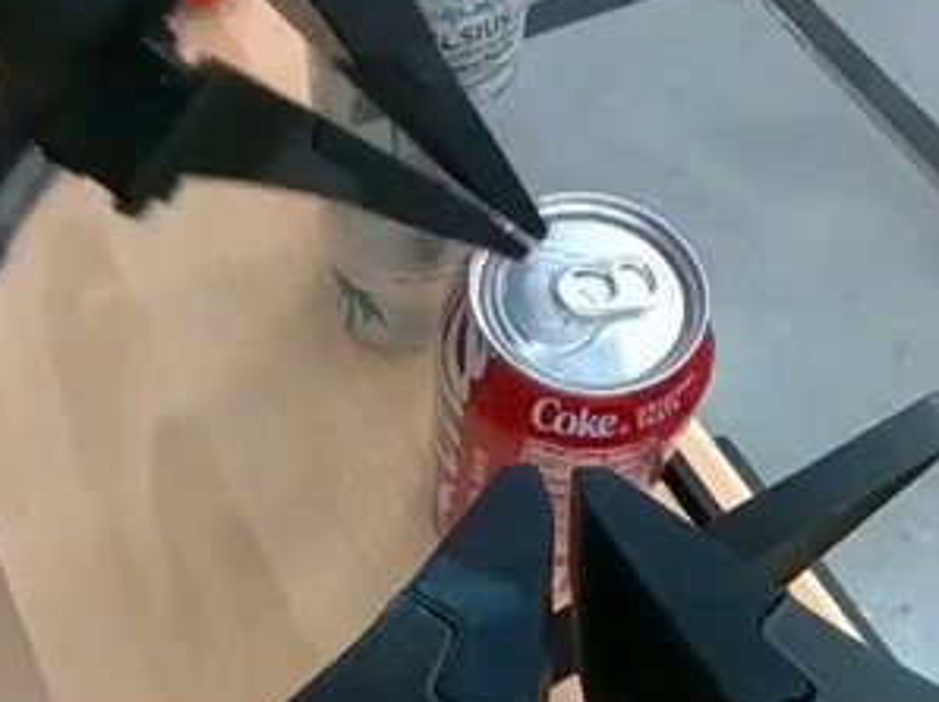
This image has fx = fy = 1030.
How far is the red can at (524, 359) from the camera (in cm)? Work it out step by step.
Actual span ~ 5.9 cm
Edge pixels: (445, 313), (670, 446)
Apparent span = sqrt((670 - 445)**2 + (446 - 313)**2) = 261 px
Depth = focal length * actual span / apparent span = 1030 * 5.9 / 261 = 23.3 cm
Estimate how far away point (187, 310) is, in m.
0.360
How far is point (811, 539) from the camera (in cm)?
19.1
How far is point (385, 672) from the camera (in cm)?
6.4
